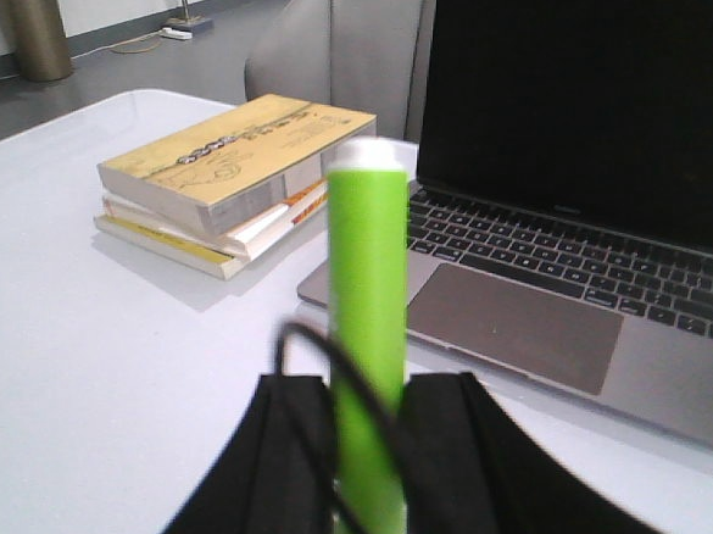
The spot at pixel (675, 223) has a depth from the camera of 49.2 centimetres.
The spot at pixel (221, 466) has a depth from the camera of 8.5 centimetres.
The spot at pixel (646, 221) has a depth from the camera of 50.3 centimetres.
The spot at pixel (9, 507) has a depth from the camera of 32.1 centimetres.
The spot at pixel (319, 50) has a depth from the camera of 94.6 centimetres.
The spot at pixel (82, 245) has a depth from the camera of 52.4 centimetres.
